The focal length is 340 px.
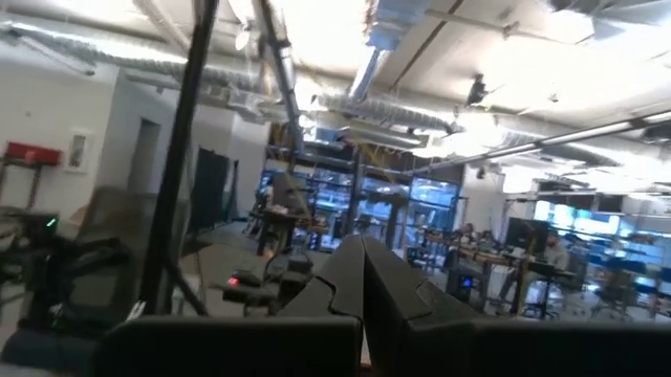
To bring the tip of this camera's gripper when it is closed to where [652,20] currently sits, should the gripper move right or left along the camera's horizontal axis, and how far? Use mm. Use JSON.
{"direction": "right", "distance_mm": 1890}

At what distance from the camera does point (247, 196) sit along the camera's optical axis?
6.016 m

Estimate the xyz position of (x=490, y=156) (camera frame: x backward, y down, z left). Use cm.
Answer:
(-547.6, -55.8, -254.6)

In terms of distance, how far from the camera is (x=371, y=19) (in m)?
2.819

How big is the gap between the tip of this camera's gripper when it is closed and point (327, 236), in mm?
5001

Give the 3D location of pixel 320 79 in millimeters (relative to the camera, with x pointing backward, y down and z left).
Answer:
(-4805, -1585, 174)

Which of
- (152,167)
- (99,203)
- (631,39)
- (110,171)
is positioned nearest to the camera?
(99,203)

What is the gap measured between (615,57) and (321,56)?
10.015ft

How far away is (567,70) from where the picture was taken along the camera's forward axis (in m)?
3.643

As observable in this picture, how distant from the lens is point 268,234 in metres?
4.438

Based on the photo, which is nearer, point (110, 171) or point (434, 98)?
point (434, 98)

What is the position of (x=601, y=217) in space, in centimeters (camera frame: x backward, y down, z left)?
(-548.3, 42.8, -437.7)

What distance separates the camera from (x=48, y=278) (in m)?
0.801

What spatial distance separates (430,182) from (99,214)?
5120 mm

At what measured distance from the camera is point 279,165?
19.395ft

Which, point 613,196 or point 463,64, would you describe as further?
point 613,196

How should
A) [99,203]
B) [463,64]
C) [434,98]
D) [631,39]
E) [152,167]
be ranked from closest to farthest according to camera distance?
[99,203]
[631,39]
[463,64]
[434,98]
[152,167]

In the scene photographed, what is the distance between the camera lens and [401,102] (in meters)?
5.008

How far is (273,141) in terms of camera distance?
19.518ft

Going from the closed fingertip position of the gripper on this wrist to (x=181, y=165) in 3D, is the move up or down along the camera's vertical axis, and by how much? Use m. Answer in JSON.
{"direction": "up", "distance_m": 0.080}

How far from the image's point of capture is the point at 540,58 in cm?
352.1

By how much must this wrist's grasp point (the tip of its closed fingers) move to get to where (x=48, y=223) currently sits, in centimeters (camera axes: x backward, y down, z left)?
(-67.0, 5.7, 66.8)

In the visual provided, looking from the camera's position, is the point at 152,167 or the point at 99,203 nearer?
the point at 99,203

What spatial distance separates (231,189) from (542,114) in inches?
203.40

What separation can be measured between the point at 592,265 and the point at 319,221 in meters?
4.461

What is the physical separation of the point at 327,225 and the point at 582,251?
4.156m

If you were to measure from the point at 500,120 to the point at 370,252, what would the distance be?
5512mm
